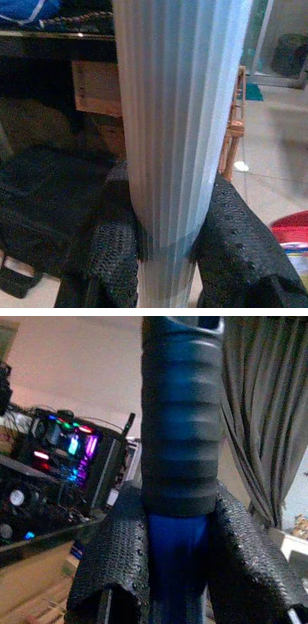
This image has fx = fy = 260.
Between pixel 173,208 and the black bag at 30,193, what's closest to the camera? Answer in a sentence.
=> Pixel 173,208 and the black bag at 30,193 differ in depth, and the closer of them is pixel 173,208.
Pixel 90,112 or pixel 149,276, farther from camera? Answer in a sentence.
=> Between pixel 90,112 and pixel 149,276, the greater distance from the camera belongs to pixel 90,112.
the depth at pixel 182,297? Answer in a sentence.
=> From the lens, pixel 182,297 is about 9.6 cm away.
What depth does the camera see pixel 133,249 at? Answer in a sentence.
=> The distance from the camera to pixel 133,249 is 6.5 cm.
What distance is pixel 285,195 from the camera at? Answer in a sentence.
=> The depth of pixel 285,195 is 118.3 cm.
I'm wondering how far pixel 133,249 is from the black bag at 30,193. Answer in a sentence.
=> In the real scene, the black bag at 30,193 and pixel 133,249 are separated by 88.0 cm, point to point.
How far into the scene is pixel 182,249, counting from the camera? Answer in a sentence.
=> The distance from the camera to pixel 182,249 is 7.0 cm.
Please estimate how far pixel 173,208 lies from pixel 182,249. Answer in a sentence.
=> In the real scene, pixel 173,208 and pixel 182,249 are separated by 1.6 cm, point to point.
